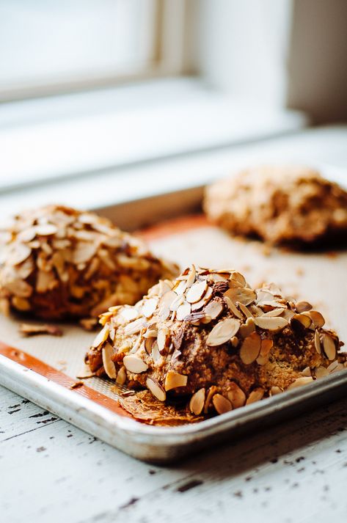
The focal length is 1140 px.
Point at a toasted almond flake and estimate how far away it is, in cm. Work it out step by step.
Location: (108, 361)
Edges: (106, 344), (111, 378)
Span in the image = √((111 - 106)² + (378 - 344)²) = 34 px
Physical span ≈ 1.9 cm
Distance = focal length × physical span / span in the image = 1140 × 1.9 / 34 = 63.7 cm
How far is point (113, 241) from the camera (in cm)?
74.2
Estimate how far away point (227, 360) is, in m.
0.579
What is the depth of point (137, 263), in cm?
73.8
